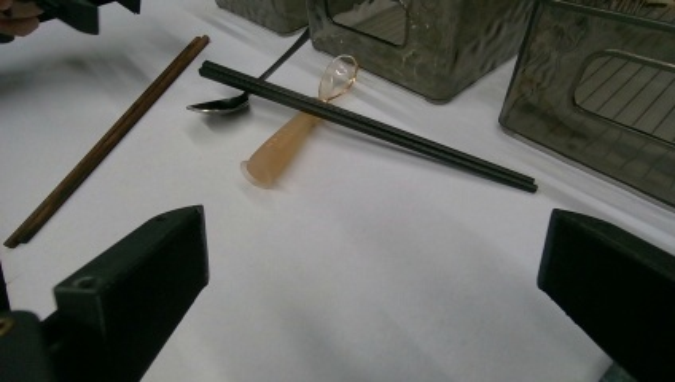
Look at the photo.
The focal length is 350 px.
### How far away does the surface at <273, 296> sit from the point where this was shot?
Approx. 15.7 cm

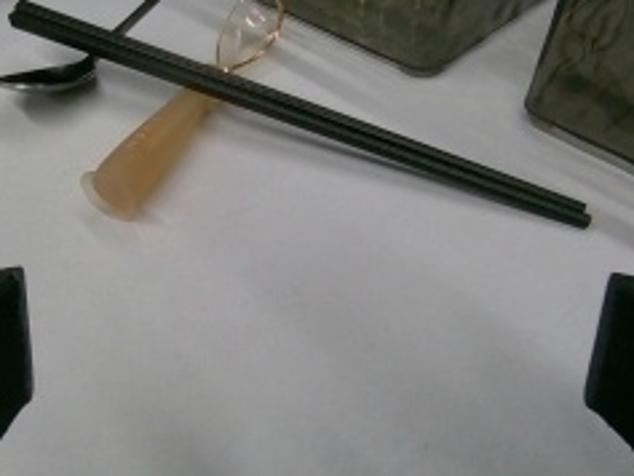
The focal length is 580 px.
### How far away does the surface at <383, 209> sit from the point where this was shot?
Approx. 19.5 cm

